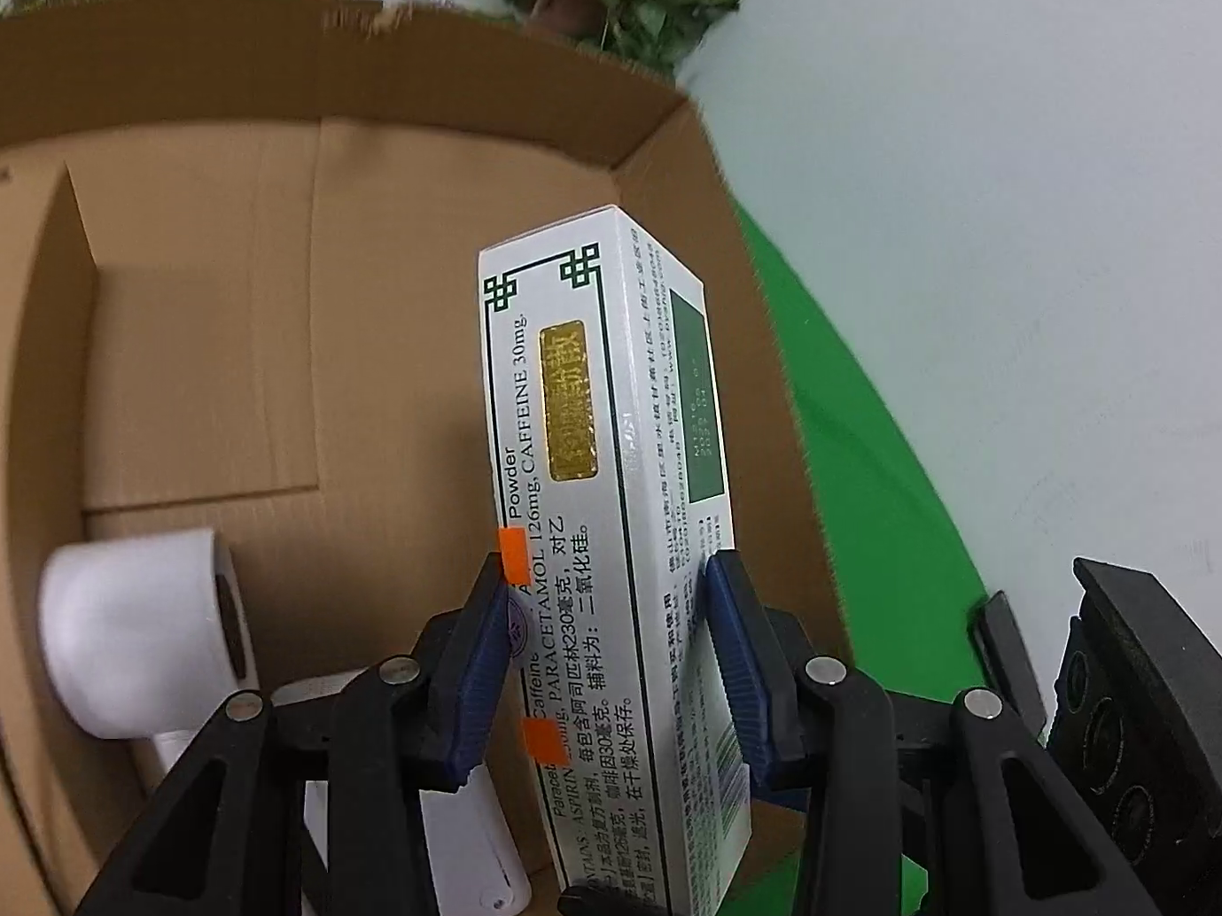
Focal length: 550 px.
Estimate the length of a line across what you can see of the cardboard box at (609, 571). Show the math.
Physical size: about 4.1 cm
Edge pixels: (512, 583), (704, 561)
Size in pixels = sqrt((704 - 512)^2 + (583 - 561)^2) = 193 px
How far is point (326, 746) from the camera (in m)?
0.064
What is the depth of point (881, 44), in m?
0.530
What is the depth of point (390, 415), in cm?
21.3
